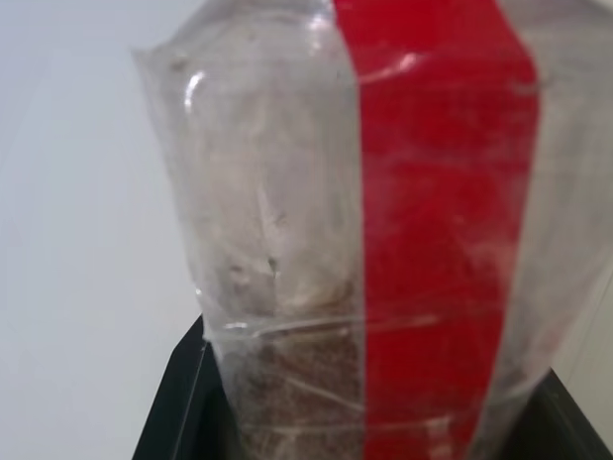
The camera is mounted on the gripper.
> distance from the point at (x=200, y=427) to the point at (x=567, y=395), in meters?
0.066
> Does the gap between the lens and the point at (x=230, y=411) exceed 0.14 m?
no
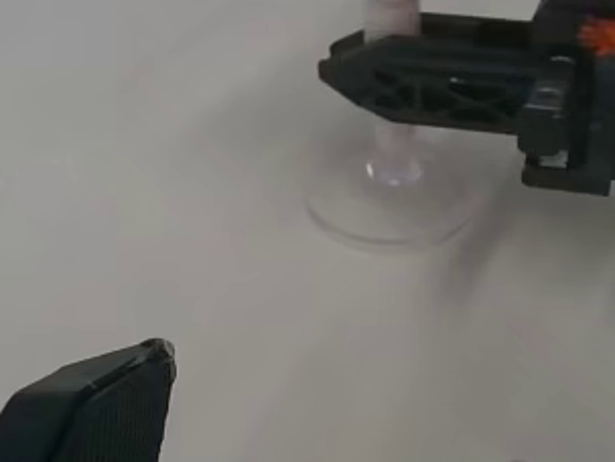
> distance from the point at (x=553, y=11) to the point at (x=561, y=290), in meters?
0.100
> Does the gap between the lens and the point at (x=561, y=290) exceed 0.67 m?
no
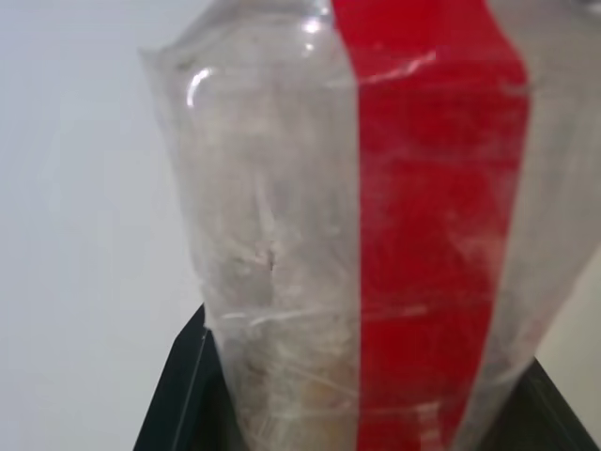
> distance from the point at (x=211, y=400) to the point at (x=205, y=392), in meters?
0.002
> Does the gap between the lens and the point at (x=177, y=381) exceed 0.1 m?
no
